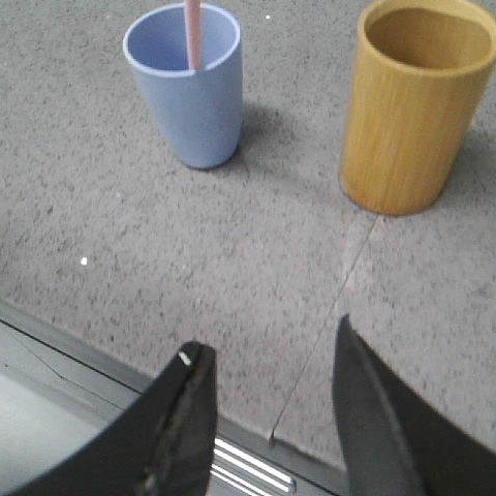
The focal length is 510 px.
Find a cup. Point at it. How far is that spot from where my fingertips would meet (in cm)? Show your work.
Where the fingertips would meet: at (275, 375), depth: about 11.7 cm
Cup: at (195, 105), depth: about 34.1 cm
Forward = object depth - fingertip depth = 34.1 - 11.7 = 22.4 cm
Right of the fingertips: about -4.7 cm
Down from the fingertips: about -11.9 cm
Straight-line distance = sqrt(forward^2 + right^2 + down^2) = sqrt(22.4^2 + (-4.7)^2 + (-11.9)^2) = 25.8 cm
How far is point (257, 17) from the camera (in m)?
0.53
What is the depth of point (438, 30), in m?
0.32
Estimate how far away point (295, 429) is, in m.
0.30
